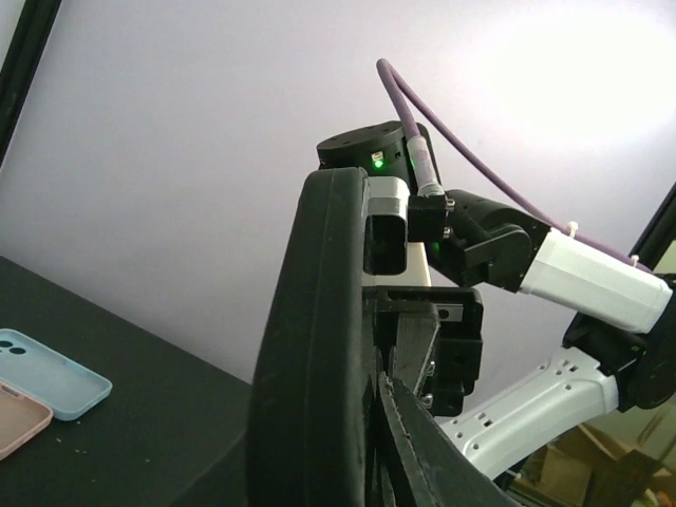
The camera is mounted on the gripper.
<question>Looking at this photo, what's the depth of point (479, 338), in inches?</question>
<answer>I'd estimate 8.5 inches.</answer>
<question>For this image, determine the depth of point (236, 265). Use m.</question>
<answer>That's 0.698 metres.</answer>
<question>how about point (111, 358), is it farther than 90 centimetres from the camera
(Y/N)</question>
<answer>N.</answer>
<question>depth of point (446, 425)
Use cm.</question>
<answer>Somewhere near 39.9 centimetres.</answer>
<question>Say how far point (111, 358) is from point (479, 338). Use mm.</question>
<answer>approx 515 millimetres</answer>
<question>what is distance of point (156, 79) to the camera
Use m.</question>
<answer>About 0.661 metres from the camera.</answer>
